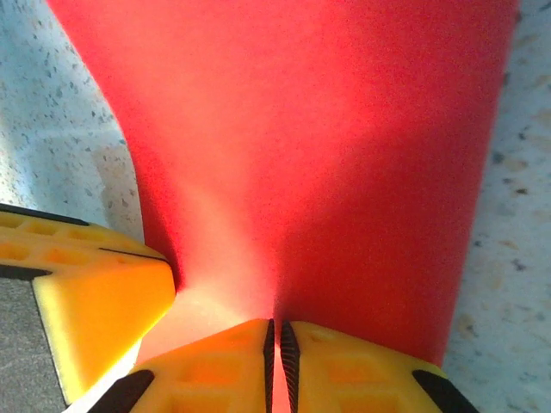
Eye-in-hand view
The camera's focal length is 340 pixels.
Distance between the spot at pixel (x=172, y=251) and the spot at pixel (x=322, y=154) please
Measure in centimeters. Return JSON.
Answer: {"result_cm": 6.3}
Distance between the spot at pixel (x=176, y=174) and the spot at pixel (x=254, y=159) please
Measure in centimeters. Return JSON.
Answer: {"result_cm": 2.8}
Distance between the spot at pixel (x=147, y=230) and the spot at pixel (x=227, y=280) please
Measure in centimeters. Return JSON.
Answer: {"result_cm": 3.4}
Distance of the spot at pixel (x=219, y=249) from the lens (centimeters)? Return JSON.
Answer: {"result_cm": 9.5}
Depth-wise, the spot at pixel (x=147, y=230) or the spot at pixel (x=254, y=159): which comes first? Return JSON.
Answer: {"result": "spot at pixel (x=254, y=159)"}
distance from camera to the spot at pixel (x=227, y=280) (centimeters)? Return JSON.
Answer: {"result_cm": 9.8}
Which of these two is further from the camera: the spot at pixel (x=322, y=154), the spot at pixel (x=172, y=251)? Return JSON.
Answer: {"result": "spot at pixel (x=172, y=251)"}
